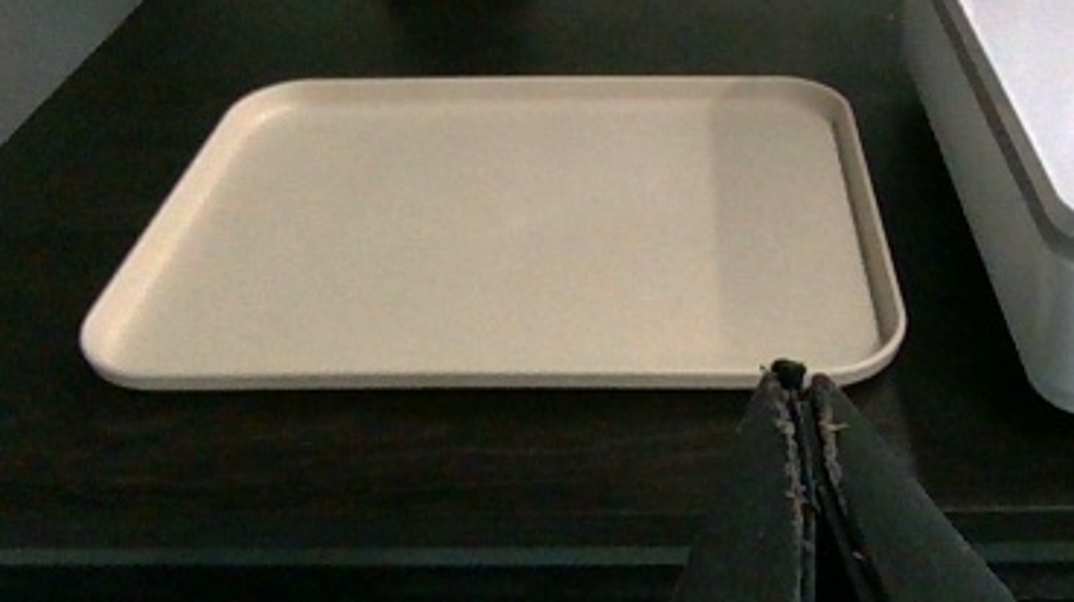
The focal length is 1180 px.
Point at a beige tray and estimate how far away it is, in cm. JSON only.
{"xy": [496, 228], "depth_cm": 50.4}
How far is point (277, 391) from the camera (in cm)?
42.1
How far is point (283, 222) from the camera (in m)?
0.508
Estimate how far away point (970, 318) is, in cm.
44.7
